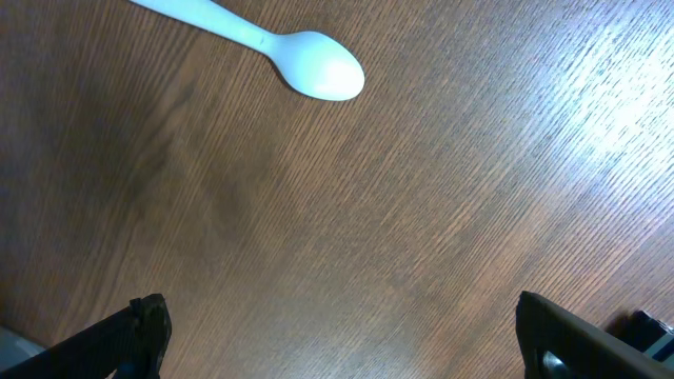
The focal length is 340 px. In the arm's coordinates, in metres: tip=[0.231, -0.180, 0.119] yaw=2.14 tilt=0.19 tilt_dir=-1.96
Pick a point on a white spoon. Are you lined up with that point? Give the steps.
White spoon: pixel (319, 67)
Spot straight below the gripper: (357, 189)
Offset right in the image ≈ -0.022 m
Offset up in the image ≈ 0.073 m
Image right, in the arm's axes = (cos(yaw), sin(yaw)) = (cos(2.14), sin(2.14)) = (-0.539, 0.842)
Image up, in the arm's axes = (-sin(yaw), cos(yaw)) = (-0.842, -0.539)
Move = offset right × image right + offset up × image up = -0.022 × (-0.539, 0.842) + 0.073 × (-0.842, -0.539) = (-0.050, -0.058) m
New position = tip + move = (0.231, -0.180) + (-0.050, -0.058) = (0.181, -0.238) m
Distance to move = √((-0.050)² + (-0.058)²) = 0.077 m
Lined up (within 0.02 m)? 0.077 ≥ 0.02, so no
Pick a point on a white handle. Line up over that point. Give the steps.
White handle: pixel (242, 35)
Spot straight below the gripper: (357, 189)
Offset right in the image ≈ -0.068 m
Offset up in the image ≈ 0.091 m
Image right, in the arm's axes = (cos(yaw), sin(yaw)) = (cos(2.14), sin(2.14)) = (-0.539, 0.842)
Image up, in the arm's axes = (-sin(yaw), cos(yaw)) = (-0.842, -0.539)
Move = offset right × image right + offset up × image up = -0.068 × (-0.539, 0.842) + 0.091 × (-0.842, -0.539) = (-0.040, -0.106) m
New position = tip + move = (0.231, -0.180) + (-0.040, -0.106) = (0.191, -0.286) m
Distance to move = √((-0.040)² + (-0.106)²) = 0.113 m
Already lined up (within 0.02 m)? 0.113 ≥ 0.02, so no
